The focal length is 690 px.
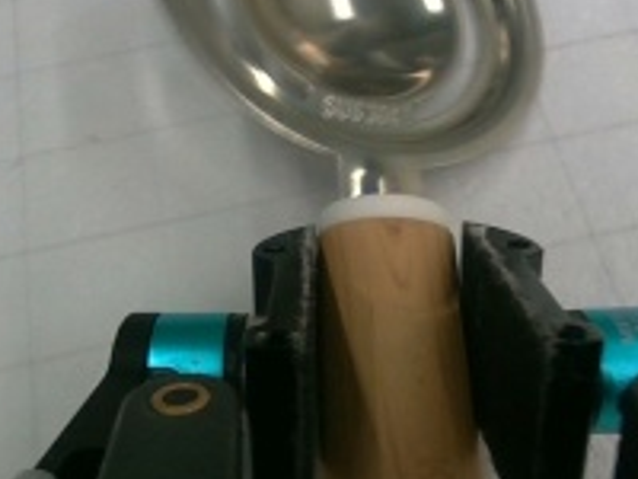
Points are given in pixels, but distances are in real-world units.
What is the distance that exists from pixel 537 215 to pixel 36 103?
9.3 centimetres

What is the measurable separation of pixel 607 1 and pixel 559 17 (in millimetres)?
10

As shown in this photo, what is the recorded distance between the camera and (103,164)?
0.405 ft

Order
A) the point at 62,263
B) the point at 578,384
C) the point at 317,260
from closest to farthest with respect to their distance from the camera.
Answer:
1. the point at 578,384
2. the point at 317,260
3. the point at 62,263

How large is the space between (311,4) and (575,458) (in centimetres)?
7.5

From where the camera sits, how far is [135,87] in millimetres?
130

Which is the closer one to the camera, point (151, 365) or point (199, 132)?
point (151, 365)

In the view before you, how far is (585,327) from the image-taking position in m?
0.067

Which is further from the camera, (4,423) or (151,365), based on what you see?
(4,423)

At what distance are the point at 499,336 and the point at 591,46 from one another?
0.076 meters

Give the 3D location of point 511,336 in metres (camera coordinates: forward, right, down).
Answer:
(0.073, 0.021, 0.010)

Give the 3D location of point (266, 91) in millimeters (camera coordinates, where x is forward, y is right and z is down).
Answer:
(102, -8, -22)

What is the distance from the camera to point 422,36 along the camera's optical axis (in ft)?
0.353

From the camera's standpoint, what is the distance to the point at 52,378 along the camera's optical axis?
0.107 m

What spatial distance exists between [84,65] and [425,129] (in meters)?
0.070

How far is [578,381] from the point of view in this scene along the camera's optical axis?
65 mm

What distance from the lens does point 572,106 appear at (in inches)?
4.83

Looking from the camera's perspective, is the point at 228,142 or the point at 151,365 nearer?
the point at 151,365

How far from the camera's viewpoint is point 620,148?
11.8cm

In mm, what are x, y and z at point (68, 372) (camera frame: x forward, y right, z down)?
(107, -39, 21)

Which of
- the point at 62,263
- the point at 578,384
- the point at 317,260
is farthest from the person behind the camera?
the point at 62,263

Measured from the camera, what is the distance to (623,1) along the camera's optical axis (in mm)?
132

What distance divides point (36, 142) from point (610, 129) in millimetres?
102
